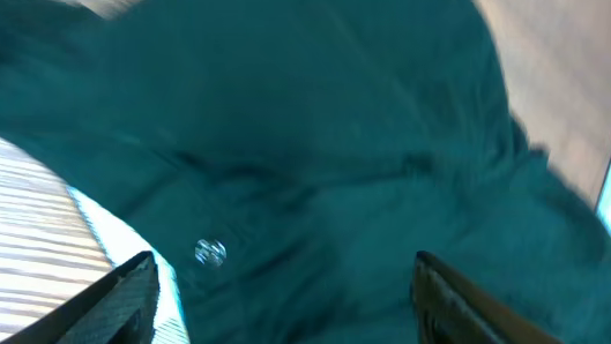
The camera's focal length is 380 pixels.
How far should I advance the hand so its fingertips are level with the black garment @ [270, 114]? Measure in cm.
14.7 cm
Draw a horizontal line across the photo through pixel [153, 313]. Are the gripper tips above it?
Yes
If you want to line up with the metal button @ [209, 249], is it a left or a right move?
Left
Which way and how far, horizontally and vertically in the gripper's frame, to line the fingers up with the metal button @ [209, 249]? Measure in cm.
Left 4.7 cm / down 8.9 cm
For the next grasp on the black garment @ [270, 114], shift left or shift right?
Left
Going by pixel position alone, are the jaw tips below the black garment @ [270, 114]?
Yes
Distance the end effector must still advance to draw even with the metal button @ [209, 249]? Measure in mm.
102 mm
